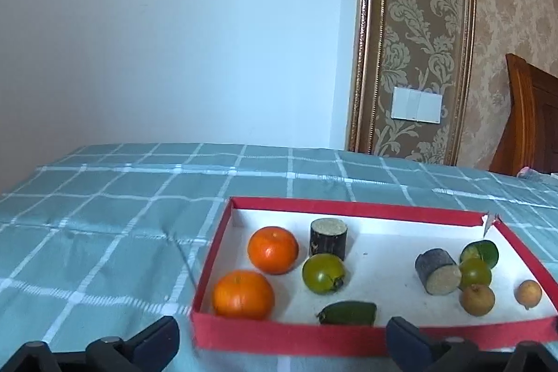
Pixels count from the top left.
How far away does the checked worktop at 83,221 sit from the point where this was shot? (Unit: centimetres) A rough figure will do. 36 centimeters
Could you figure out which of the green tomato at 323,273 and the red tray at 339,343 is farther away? the green tomato
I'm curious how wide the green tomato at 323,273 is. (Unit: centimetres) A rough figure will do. 3 centimeters
